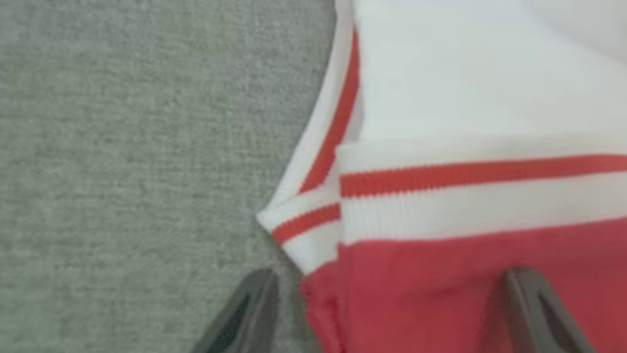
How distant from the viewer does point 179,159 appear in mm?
113

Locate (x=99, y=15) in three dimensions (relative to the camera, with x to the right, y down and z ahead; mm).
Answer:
(-47, -35, 134)

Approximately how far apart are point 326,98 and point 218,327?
0.060 meters

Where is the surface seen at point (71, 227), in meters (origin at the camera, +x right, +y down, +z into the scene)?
(-0.041, 0.009, 0.100)

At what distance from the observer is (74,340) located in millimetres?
89

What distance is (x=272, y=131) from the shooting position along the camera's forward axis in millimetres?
122

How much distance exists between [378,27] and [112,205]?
0.236 feet

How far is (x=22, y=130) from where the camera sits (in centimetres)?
11.1

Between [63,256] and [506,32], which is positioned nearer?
[63,256]

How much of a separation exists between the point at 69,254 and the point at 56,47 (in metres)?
0.050

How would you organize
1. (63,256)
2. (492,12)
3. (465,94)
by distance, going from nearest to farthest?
(63,256)
(465,94)
(492,12)

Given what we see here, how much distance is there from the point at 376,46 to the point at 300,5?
1.26 inches

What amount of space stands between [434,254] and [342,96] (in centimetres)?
4.7

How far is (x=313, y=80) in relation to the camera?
0.135 m

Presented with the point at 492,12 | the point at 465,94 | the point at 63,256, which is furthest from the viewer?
the point at 492,12

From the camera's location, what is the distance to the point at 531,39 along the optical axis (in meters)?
0.145

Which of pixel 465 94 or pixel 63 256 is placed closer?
pixel 63 256

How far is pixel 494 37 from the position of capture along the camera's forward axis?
14.2 cm

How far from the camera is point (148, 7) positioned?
14.0 cm

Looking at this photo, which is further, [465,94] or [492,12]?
[492,12]

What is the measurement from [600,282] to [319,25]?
0.302ft

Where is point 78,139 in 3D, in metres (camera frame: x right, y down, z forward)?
(-0.043, -0.006, 0.112)

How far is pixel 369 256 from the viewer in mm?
93
